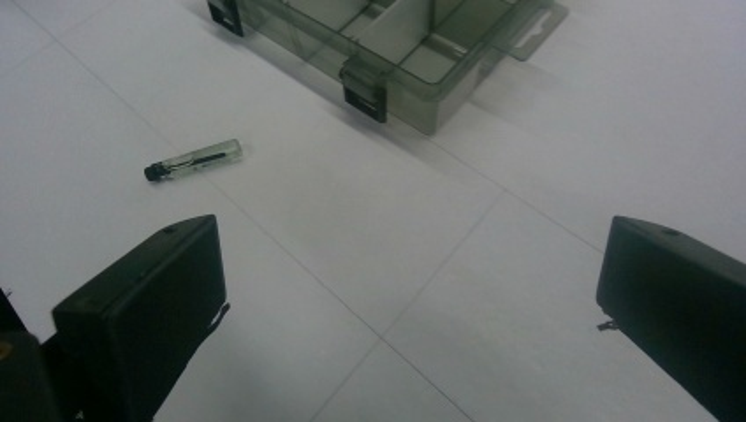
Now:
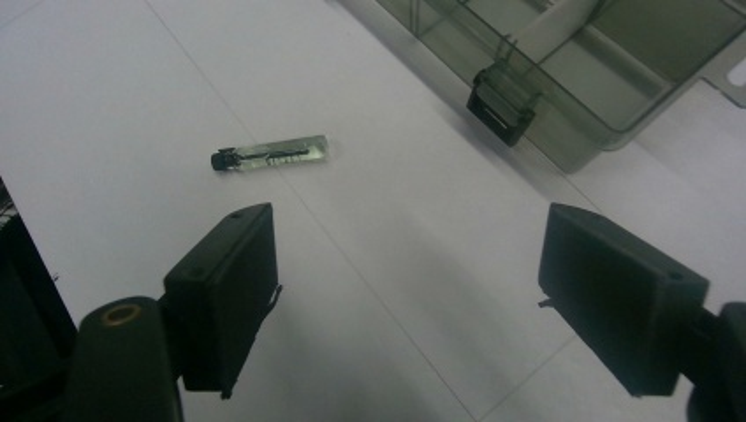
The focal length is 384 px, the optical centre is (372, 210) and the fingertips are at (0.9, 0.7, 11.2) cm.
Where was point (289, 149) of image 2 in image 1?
[209, 154]
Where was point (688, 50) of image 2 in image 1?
[480, 27]
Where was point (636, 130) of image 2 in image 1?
[448, 82]
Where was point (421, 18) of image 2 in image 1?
[303, 44]
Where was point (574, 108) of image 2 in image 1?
[403, 75]
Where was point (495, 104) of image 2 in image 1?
[358, 90]
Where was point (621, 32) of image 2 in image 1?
[452, 32]
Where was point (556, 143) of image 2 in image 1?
[410, 110]
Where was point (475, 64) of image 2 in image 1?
[341, 65]
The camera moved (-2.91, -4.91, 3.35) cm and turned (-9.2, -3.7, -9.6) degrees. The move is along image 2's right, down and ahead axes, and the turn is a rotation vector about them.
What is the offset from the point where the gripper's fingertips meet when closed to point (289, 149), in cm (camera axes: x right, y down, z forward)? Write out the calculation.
Same point in image 1: (209, 154)
Lens distortion: small
Without the rotation = (209, 154) rotated by (9.2, 3.7, 9.6) degrees = (248, 66)
Shift in y = 66 - 149 = -83 px
Pixels from centre = 66 - 210 = -144 px
Depth = (focal length * move down - pixels from centre * move ahead) / shift = (384 * (-4.91) - (-144) * 3.35) / (-83) = (-1885.44 - (-482.4)) / (-83) = -1403.04 / (-83) = 16.9 cm
Right of the camera = (x - centre x) * depth / focal length = (289 - 372) * 16.9 / 384 = -3.7 cm
Down from the camera = (y - centre y) * depth / focal length = (149 - 210) * 16.9 / 384 = -2.7 cm
From the fingertips = (right, down, depth) - fingertips = (-3.7, -2.7, 16.9) - (0.9, 0.7, 11.2) = (-4.6, -3.4, 5.7) cm
Between the fingers? no
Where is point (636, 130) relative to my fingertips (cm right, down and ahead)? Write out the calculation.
Same point in image 1: (448, 82)
Lens distortion: small
Without the rotation = (448, 82) rotated by (9.2, 3.7, 9.6) degrees = (508, 25)
Shift in x = 508 - 636 = -128 px
Pixels from centre = 508 - 372 = 136 px
Depth = (focal length * move right - pixels from centre * move ahead) / shift = (384 * (-2.91) - 136 * 3.35) / (-128) = (-1117.44 - 455.6) / (-128) = -1573.04 / (-128) = 12.3 cm
Right of the camera = (x - centre x) * depth / focal length = (636 - 372) * 12.3 / 384 = 8.5 cm
Down from the camera = (y - centre y) * depth / focal length = (130 - 210) * 12.3 / 384 = -2.6 cm
From the fingertips = (right, down, depth) - fingertips = (8.5, -2.6, 12.3) - (0.9, 0.7, 11.2) = (7.6, -3.3, 1.1) cm
Between the fingers? no
